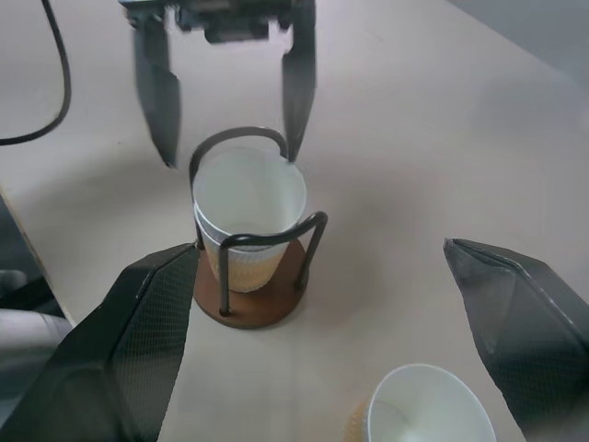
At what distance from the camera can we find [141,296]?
6.7 centimetres

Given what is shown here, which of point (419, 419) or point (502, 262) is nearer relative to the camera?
point (502, 262)

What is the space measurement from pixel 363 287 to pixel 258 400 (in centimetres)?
13.2

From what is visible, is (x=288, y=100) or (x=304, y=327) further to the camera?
(x=304, y=327)

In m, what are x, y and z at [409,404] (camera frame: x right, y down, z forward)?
(0.082, 0.126, 0.247)

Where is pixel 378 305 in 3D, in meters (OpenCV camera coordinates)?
(0.079, 0.075, 0.321)

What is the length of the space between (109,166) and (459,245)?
13.82 inches

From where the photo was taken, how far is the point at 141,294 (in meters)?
0.067

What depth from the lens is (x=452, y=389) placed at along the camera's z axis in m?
0.219

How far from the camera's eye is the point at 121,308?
64mm

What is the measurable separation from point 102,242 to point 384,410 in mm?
264

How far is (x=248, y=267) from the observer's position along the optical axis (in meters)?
0.242

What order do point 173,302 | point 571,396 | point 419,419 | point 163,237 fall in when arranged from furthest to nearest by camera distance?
point 163,237
point 419,419
point 173,302
point 571,396

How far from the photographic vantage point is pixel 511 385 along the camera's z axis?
74 mm

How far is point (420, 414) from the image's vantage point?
0.245 meters

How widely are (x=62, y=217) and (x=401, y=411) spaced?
12.63 inches

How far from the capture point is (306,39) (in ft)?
0.573

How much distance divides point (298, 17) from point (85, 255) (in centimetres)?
25.6

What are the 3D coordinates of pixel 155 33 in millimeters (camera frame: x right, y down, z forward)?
(-65, -92, 176)

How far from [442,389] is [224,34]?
23.9 cm

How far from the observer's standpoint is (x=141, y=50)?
6.89 inches

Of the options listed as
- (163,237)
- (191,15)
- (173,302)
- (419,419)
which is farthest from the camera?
(163,237)

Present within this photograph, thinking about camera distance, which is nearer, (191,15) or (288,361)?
(191,15)
